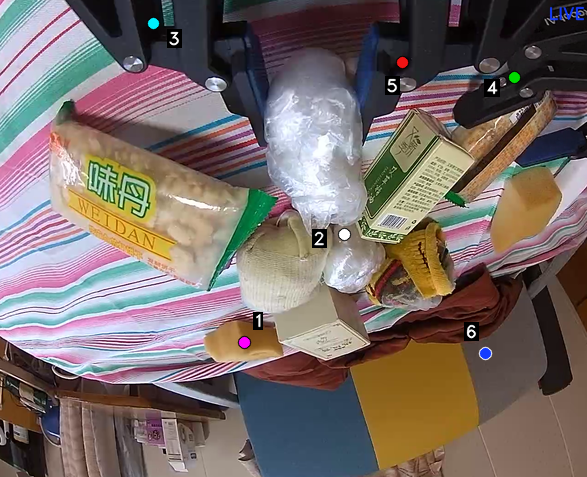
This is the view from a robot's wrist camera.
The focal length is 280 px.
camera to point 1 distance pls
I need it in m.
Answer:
0.256 m
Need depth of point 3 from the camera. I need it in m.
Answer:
0.055 m
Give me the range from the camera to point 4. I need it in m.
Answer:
0.075 m
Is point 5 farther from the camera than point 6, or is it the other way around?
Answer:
Point 6
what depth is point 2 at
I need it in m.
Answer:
0.159 m
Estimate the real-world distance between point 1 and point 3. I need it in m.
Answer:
0.257 m
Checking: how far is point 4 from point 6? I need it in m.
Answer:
0.995 m
